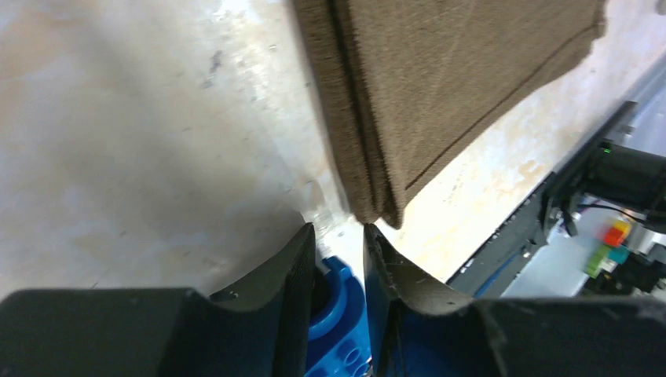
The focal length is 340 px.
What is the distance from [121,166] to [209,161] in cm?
2.5

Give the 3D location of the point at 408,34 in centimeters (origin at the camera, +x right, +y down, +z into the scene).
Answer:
(2.8, -6.2, 13.5)

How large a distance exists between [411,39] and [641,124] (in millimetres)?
561

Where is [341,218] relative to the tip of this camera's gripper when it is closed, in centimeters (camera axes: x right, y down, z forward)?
(0.1, -0.5, 1.5)

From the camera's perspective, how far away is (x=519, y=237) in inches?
13.62

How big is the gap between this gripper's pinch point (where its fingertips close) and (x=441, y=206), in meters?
0.101

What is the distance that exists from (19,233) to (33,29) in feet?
0.165

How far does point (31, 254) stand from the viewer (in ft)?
0.293

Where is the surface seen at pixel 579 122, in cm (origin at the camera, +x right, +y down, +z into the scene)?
(23.9, -6.6, 33.3)

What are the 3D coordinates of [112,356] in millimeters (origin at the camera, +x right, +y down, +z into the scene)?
(-20, 15, 30)

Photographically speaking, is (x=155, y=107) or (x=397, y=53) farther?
(x=397, y=53)

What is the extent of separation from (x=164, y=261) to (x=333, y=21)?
10.0 centimetres

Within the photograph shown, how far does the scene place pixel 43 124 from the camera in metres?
0.080

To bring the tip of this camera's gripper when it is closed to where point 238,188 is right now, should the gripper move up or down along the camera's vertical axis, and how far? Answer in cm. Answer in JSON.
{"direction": "up", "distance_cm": 1.9}

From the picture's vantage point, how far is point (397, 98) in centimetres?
14.3

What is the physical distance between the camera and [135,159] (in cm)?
9.6

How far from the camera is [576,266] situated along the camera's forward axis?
65.2 cm

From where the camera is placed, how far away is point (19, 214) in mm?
84

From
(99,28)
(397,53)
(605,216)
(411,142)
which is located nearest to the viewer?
(99,28)

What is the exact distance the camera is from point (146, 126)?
0.095 metres

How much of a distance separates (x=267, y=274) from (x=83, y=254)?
0.056 m

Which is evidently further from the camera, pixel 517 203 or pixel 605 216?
pixel 605 216

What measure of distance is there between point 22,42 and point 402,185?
0.458 ft

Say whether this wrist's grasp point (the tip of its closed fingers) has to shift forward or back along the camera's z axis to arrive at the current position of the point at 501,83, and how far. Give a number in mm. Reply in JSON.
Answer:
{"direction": "forward", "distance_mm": 53}

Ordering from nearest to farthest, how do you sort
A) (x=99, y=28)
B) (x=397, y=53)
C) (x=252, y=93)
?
1. (x=99, y=28)
2. (x=252, y=93)
3. (x=397, y=53)

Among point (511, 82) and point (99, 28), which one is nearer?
point (99, 28)

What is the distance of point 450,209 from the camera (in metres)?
0.233
